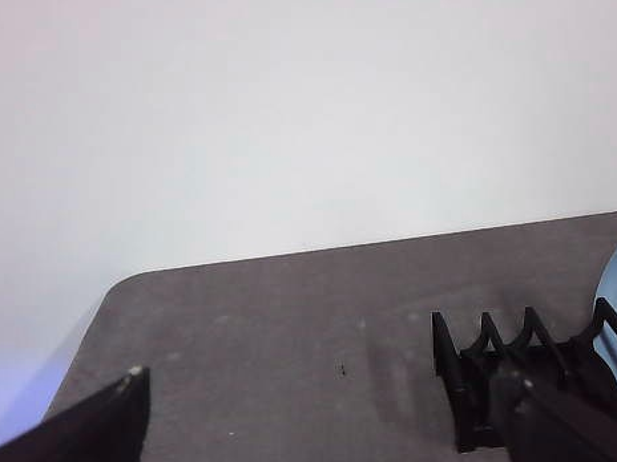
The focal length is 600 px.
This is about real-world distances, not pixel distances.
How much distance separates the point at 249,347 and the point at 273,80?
13.69 inches

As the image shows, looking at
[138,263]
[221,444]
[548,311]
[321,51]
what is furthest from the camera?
[138,263]

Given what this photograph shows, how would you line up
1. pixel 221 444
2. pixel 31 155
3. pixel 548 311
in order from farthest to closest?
pixel 31 155 → pixel 548 311 → pixel 221 444

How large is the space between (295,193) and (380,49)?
229 mm

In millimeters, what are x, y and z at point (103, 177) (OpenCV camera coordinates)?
(-287, -75, 861)

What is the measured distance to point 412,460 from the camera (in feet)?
1.827

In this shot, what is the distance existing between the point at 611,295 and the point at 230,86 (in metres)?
0.522

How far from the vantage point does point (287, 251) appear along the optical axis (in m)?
0.926

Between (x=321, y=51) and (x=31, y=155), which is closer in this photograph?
(x=321, y=51)

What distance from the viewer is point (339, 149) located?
0.849m

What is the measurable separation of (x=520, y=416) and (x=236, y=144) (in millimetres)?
759

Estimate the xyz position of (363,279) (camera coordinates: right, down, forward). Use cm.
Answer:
(7.7, 6.8, 83.5)

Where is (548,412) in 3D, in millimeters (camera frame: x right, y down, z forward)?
(42, 32, 104)

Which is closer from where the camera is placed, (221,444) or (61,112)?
(221,444)

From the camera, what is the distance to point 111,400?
0.364ft

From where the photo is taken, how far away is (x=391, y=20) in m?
0.770

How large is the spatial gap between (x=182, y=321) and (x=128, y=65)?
1.114ft

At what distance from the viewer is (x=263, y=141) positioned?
842 millimetres

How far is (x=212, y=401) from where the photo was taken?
66.6 centimetres

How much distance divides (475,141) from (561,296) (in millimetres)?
246

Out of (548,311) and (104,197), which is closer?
(548,311)

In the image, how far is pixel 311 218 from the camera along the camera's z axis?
900mm

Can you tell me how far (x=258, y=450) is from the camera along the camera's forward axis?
1.949 ft
